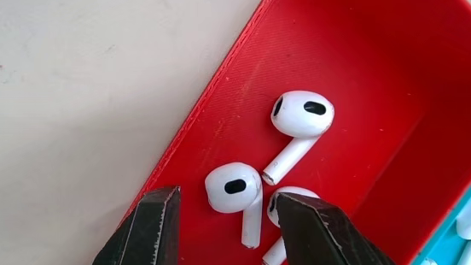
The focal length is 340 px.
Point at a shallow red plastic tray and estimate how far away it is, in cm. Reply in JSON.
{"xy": [402, 134], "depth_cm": 12.8}
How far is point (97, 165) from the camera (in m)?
0.11
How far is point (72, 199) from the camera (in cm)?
11.0
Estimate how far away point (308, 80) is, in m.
0.12
